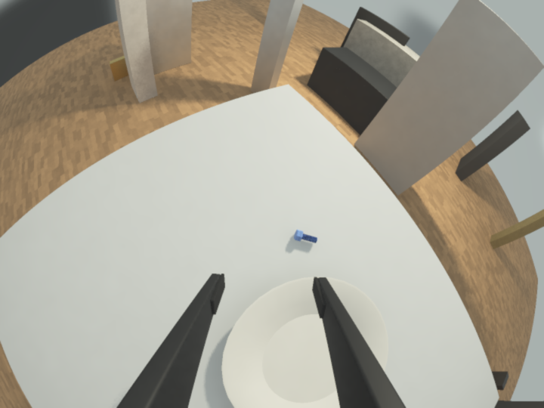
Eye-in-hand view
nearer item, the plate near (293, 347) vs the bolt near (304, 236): the plate
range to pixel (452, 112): 903 millimetres
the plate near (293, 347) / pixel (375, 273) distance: 153 millimetres
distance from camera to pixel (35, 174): 960 millimetres
